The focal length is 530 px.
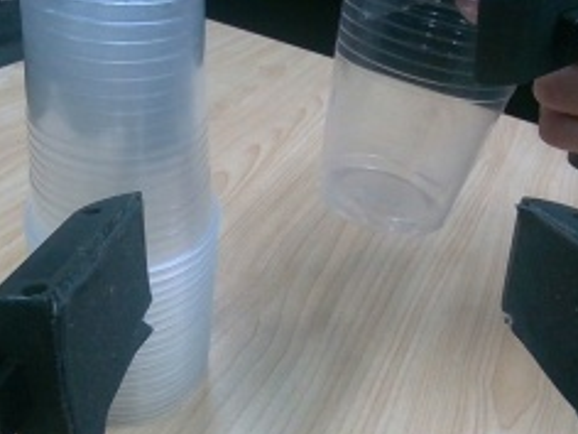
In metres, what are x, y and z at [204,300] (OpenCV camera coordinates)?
(-0.034, 0.033, 0.213)

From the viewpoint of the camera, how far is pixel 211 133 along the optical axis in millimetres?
437

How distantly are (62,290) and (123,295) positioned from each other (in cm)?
2.0

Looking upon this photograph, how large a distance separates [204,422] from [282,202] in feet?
0.575

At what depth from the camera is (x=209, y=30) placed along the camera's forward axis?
2.066 feet

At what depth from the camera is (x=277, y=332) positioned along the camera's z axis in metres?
0.280

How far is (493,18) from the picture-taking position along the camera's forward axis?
127 millimetres

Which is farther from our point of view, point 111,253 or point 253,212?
point 253,212

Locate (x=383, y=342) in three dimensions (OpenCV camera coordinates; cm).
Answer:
(5.0, 6.6, 28.4)

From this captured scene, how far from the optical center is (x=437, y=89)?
159 millimetres

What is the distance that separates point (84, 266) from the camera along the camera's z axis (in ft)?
0.238

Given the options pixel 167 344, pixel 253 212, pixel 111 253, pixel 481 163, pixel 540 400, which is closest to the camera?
pixel 111 253

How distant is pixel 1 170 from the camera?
0.358 m

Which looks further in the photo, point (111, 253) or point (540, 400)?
point (540, 400)

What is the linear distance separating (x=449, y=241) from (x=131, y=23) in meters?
0.277

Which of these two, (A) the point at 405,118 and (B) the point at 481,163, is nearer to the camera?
(A) the point at 405,118

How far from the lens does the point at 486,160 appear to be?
0.460 metres

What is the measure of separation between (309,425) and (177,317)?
86 mm

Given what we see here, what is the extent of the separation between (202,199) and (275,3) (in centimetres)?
106.0

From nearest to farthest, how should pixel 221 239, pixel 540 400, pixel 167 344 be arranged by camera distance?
pixel 167 344 < pixel 540 400 < pixel 221 239

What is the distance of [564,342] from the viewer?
86mm

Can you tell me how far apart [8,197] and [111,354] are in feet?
0.986

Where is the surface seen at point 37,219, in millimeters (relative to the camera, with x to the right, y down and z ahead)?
(-83, 1, 174)
